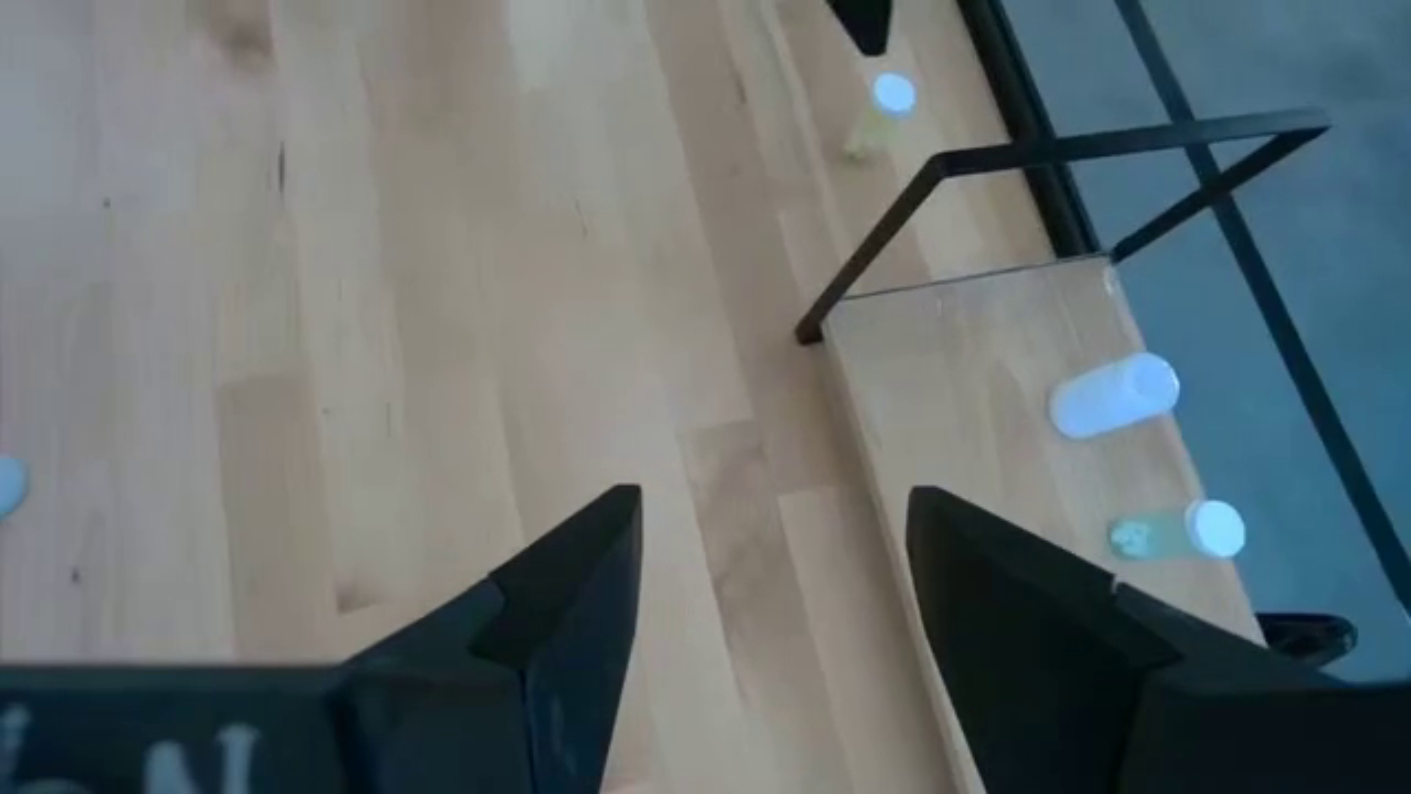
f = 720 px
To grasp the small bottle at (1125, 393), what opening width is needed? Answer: Close to 3.1 cm.
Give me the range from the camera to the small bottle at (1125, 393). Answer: Approximately 35.9 cm.
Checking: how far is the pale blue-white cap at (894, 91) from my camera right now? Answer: Approximately 43.0 cm.
